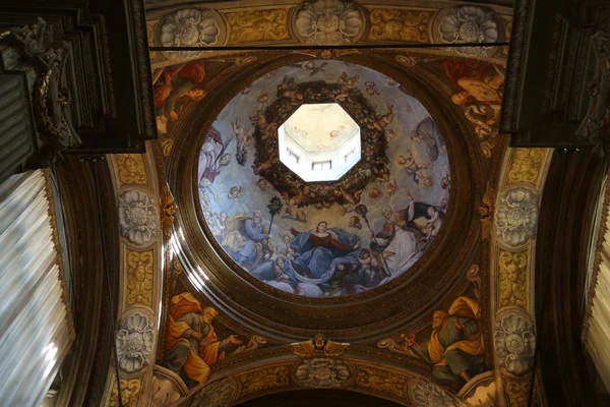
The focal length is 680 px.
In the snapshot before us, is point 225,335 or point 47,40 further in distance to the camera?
point 225,335

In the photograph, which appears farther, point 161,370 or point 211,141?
point 211,141

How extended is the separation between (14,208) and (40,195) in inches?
48.8

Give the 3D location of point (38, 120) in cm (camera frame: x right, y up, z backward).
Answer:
(-273, 85, -691)

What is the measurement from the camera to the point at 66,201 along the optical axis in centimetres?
1196

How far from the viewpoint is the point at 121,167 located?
41.1ft

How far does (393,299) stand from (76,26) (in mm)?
9453

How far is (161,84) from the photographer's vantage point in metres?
12.1

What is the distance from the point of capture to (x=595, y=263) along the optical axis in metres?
10.5

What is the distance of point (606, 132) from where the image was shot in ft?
22.9

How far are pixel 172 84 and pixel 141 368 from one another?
5.34 metres

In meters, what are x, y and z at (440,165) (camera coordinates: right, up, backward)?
(3.10, 0.87, -15.45)

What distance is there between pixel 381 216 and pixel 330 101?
3138 millimetres

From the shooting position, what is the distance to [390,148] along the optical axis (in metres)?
17.0

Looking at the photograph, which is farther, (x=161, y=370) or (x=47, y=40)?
(x=161, y=370)

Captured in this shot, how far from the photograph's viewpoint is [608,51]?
272 inches

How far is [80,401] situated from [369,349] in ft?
19.0

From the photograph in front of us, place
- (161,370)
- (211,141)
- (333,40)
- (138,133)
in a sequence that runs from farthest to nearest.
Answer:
(211,141) > (161,370) > (333,40) > (138,133)

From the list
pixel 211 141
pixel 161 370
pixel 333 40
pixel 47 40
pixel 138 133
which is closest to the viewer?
pixel 47 40

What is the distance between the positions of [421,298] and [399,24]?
6.08 m

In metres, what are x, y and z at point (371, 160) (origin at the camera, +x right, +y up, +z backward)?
(1.71, 1.11, -17.31)

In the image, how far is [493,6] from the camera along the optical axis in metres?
9.93

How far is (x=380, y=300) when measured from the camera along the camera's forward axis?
15.0 m
